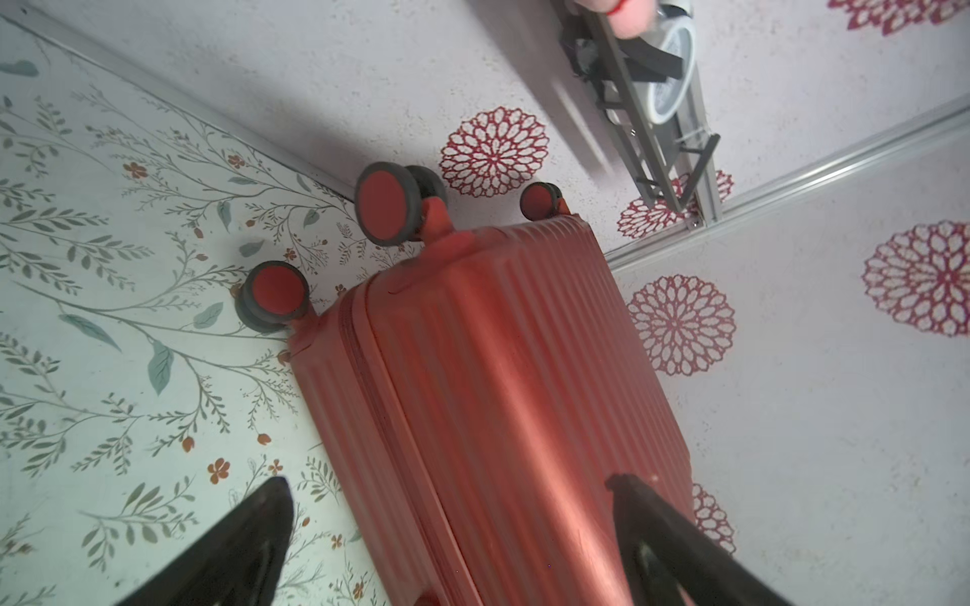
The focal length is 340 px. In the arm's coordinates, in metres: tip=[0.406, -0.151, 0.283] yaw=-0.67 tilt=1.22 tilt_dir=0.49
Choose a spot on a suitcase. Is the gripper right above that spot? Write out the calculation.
Suitcase: at (499, 393)
Spot straight below the gripper: (188, 517)
Offset right in the picture ≈ 0.092 m
Offset up in the picture ≈ 0.060 m
Picture right, in the arm's axes = (cos(yaw), sin(yaw)) = (cos(-0.67), sin(-0.67)) = (0.784, -0.621)
Picture up, in the arm's axes = (-sin(yaw), cos(yaw)) = (0.621, 0.784)
Move = offset right × picture right + offset up × picture up = 0.092 × (0.784, -0.621) + 0.060 × (0.621, 0.784) = (0.109, -0.010) m
Goal = tip + move = (0.406, -0.151) + (0.109, -0.010) = (0.515, -0.161) m
Distance to move = √(0.109² + (-0.010)²) = 0.109 m
Lined up (within 0.02 m)? 0.109 ≥ 0.02, so no
